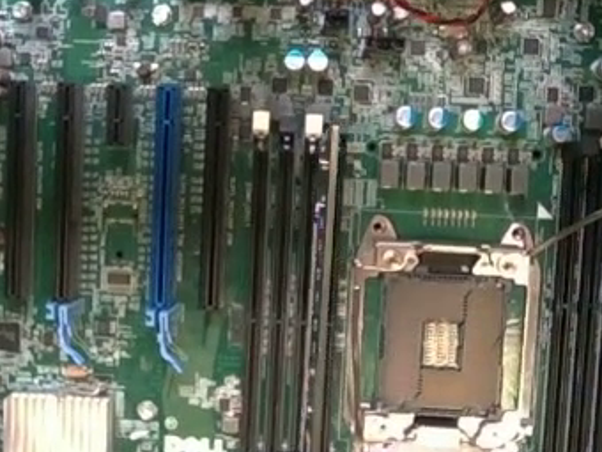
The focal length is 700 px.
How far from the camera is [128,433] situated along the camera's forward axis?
29.6 cm

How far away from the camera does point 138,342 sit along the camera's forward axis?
29.3cm

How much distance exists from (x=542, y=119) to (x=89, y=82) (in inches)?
7.36

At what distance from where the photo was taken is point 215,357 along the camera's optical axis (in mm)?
294

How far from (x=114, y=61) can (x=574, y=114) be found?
19.0 cm

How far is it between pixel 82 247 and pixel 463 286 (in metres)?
0.159

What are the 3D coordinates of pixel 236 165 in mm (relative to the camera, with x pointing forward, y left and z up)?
(288, 27, 25)

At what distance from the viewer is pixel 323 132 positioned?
0.893 feet

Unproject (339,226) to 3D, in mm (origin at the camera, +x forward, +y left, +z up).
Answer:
(291, -15, 0)

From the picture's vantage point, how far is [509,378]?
296mm

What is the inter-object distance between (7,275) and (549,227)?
0.223 meters

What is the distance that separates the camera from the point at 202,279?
0.283 meters

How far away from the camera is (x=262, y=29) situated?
0.932ft

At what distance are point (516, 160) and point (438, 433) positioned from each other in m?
0.116

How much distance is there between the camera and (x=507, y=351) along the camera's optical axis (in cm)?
29.5

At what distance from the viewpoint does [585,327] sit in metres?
0.289

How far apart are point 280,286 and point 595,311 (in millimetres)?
128

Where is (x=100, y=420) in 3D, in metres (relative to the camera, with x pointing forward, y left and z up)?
(0.285, 0.083, -0.081)
